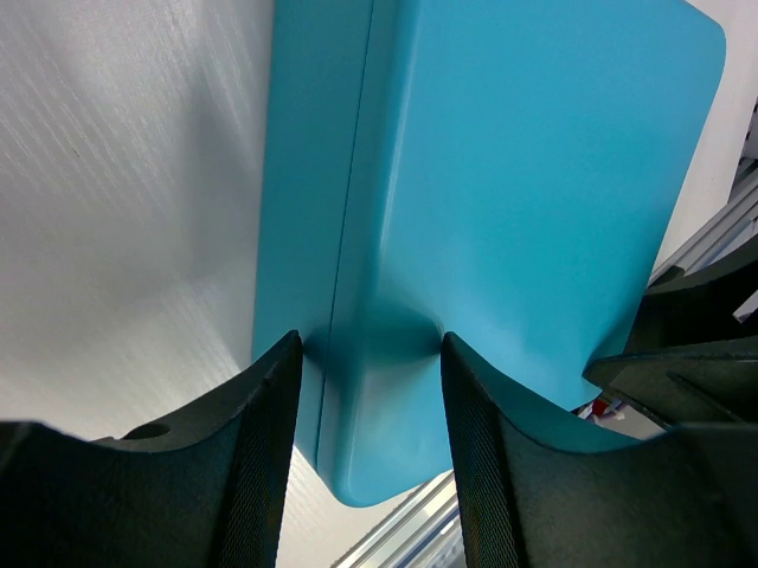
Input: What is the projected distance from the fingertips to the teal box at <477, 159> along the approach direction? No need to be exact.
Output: 3 cm
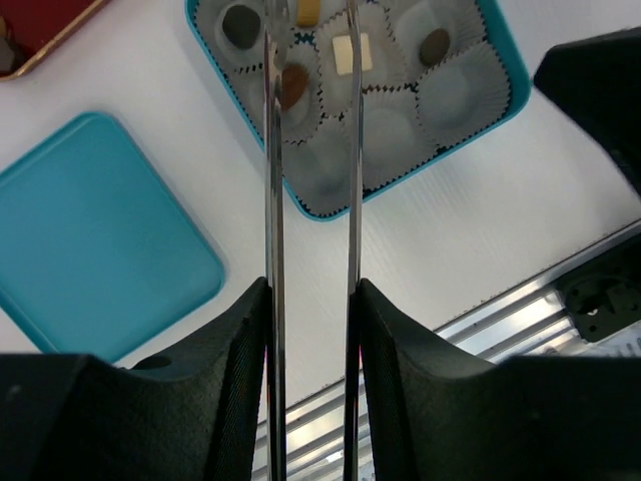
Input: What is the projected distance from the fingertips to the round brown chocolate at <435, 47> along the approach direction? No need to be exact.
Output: 22 cm
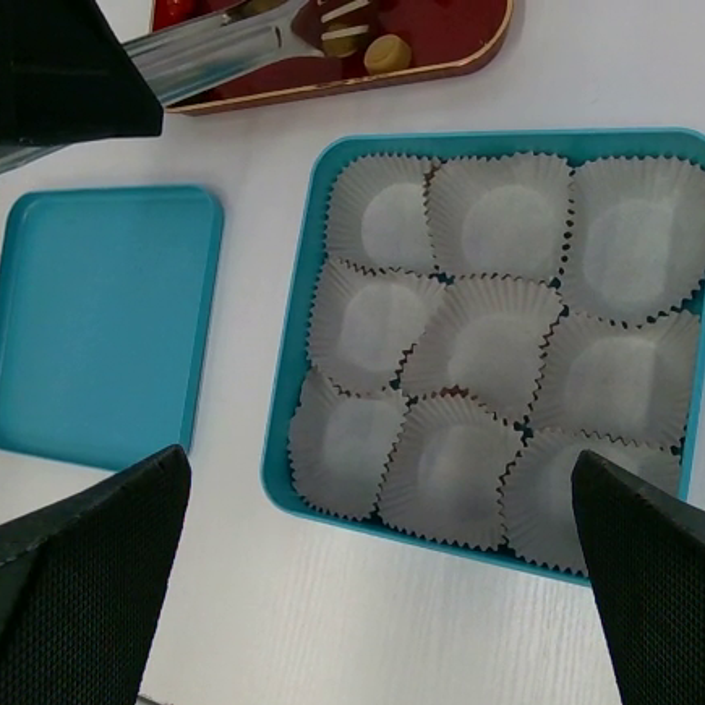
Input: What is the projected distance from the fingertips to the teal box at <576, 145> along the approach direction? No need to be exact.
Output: 18 cm
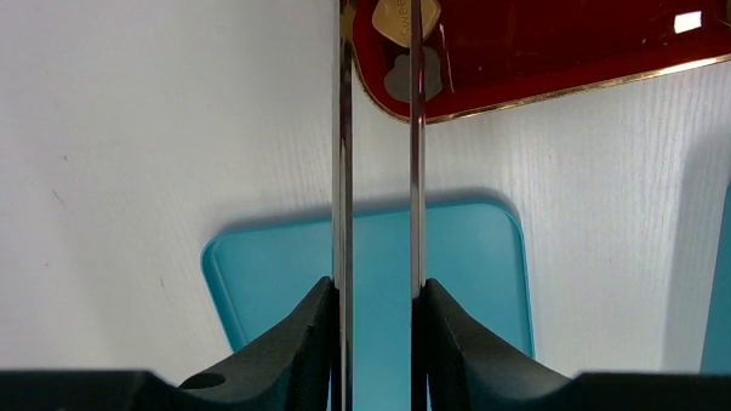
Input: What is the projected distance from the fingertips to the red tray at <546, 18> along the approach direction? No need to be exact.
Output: 12 cm
